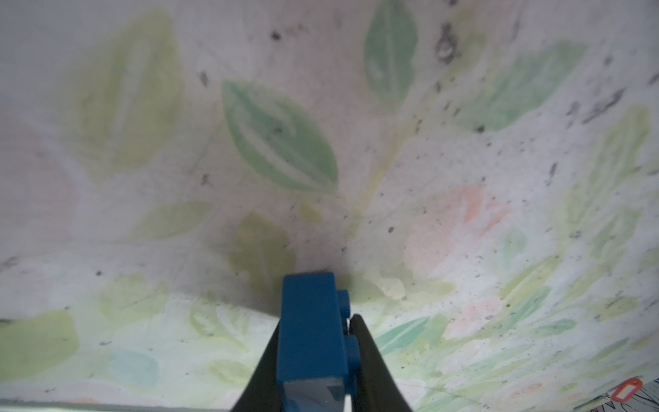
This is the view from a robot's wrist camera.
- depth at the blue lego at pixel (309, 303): 7.9 centimetres
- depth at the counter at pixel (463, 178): 7.8 centimetres
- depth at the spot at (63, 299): 7.4 centimetres
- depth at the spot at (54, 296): 7.3 centimetres
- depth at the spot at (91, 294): 7.5 centimetres
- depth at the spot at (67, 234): 6.3 centimetres
